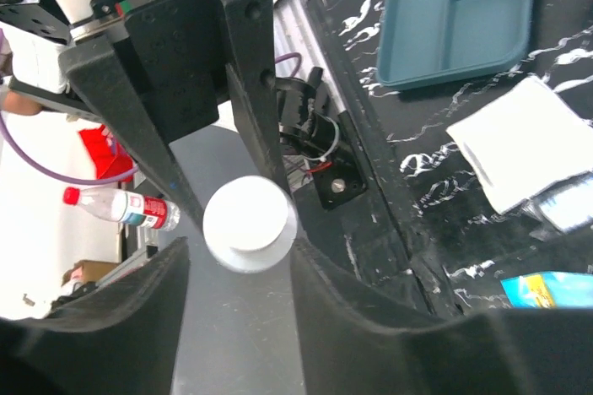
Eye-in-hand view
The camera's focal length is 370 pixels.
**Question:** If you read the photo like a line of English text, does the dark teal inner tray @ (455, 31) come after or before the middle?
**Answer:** after

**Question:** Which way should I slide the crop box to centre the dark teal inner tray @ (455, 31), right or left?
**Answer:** right

